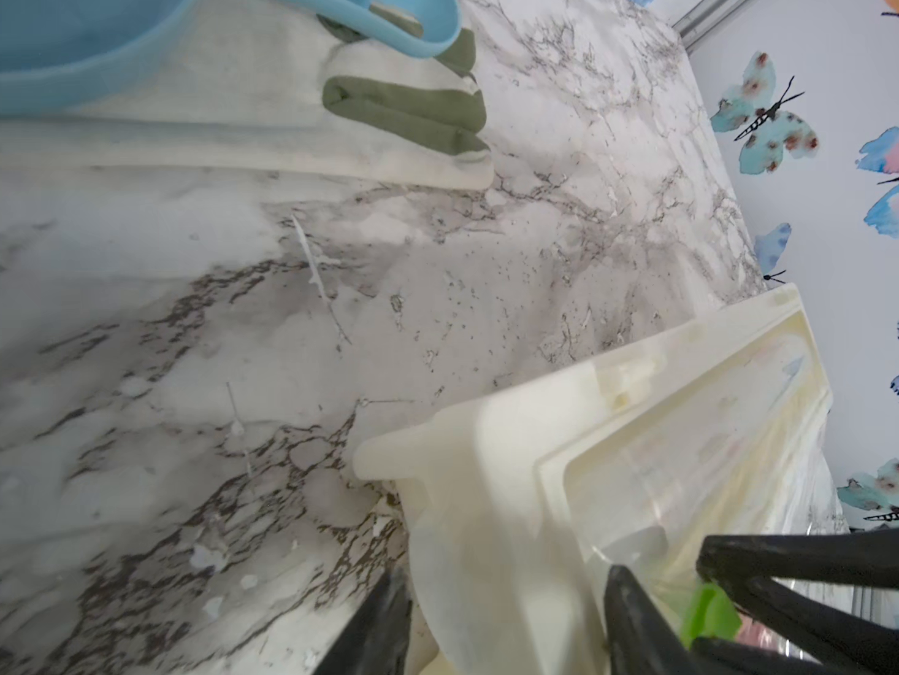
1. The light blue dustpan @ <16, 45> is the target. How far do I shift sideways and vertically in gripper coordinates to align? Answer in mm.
117 millimetres left; 105 millimetres up
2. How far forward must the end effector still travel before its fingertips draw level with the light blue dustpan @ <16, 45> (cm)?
around 5.8 centimetres
